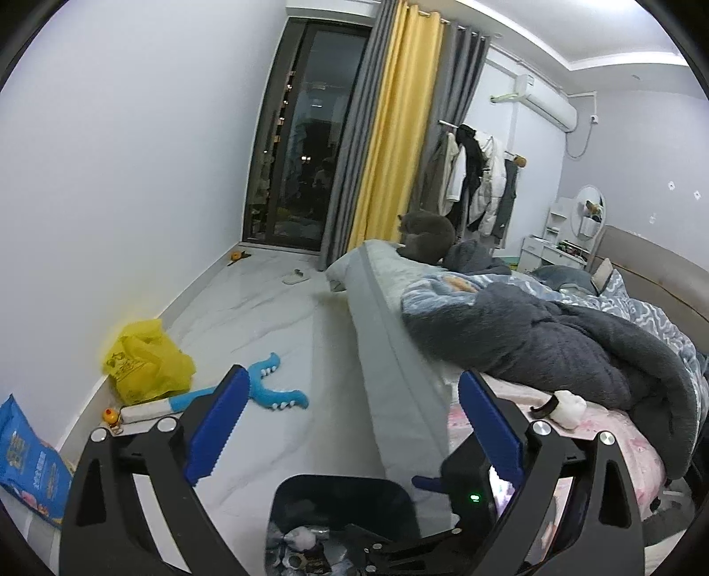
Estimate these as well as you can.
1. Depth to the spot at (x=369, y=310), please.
Looking through the camera, the spot at (x=369, y=310) is about 87.1 cm away.
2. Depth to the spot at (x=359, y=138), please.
Looking through the camera, the spot at (x=359, y=138) is about 172.5 cm away.
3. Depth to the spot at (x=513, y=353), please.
Looking through the camera, the spot at (x=513, y=353) is about 40.9 cm away.
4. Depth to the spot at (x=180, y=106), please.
Looking through the camera, the spot at (x=180, y=106) is about 72.0 cm away.
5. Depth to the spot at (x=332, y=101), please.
Looking through the camera, the spot at (x=332, y=101) is about 194.5 cm away.
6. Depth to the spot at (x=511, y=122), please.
Looking through the camera, the spot at (x=511, y=122) is about 189.5 cm away.
